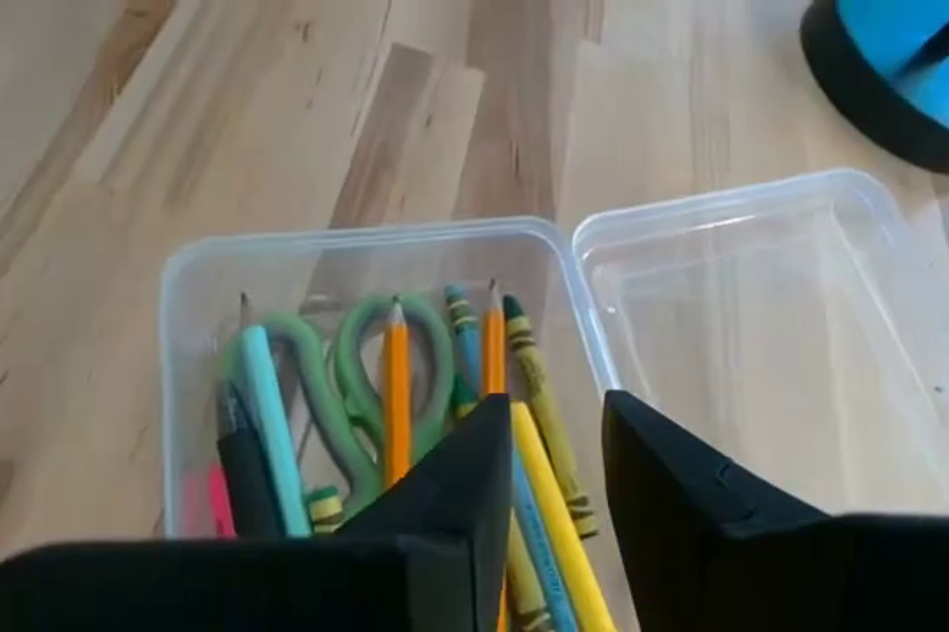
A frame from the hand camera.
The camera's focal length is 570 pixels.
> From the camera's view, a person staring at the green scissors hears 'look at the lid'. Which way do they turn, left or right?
Right.
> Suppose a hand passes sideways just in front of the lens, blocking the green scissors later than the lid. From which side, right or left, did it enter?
Right.
